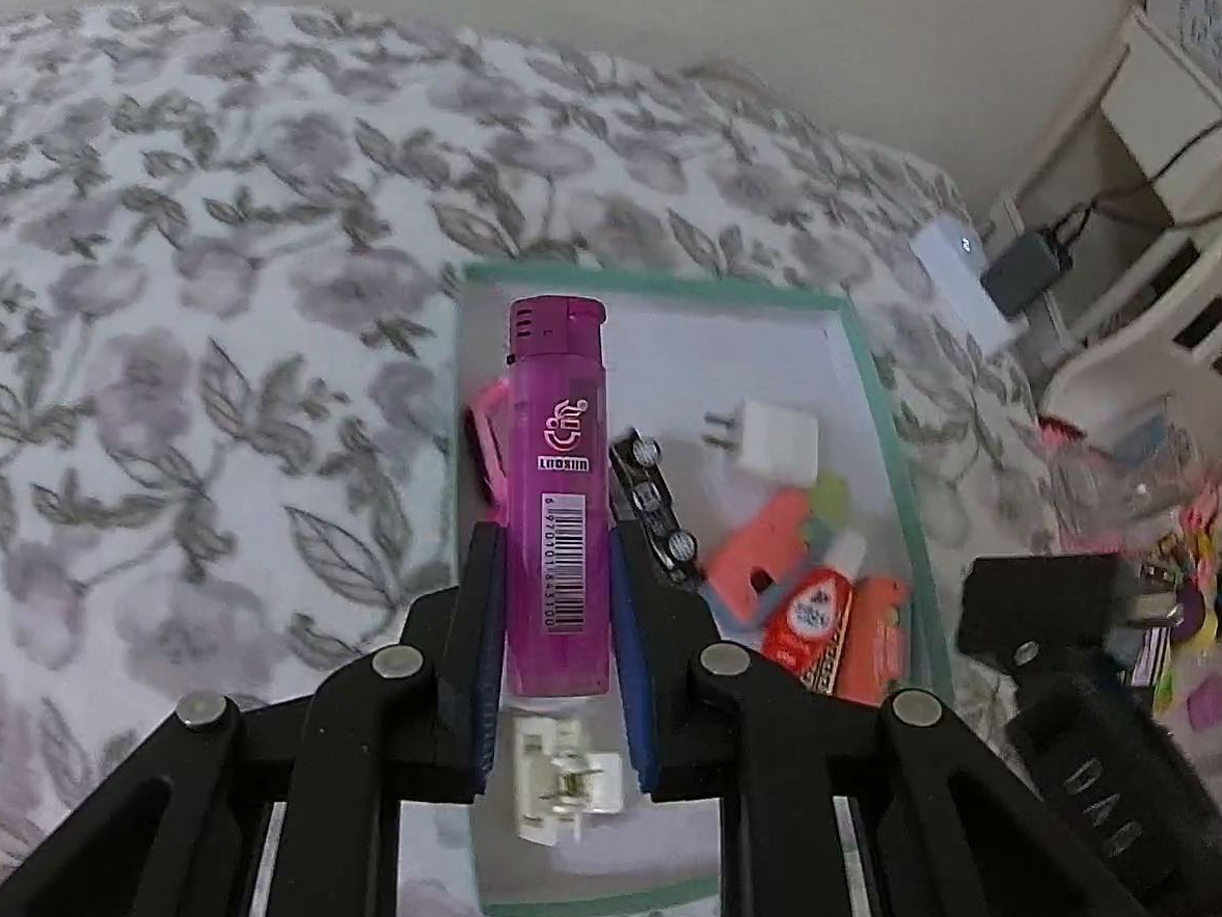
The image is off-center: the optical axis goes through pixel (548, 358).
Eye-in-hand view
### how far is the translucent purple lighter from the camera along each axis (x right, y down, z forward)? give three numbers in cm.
(0.1, 1.3, 12.4)

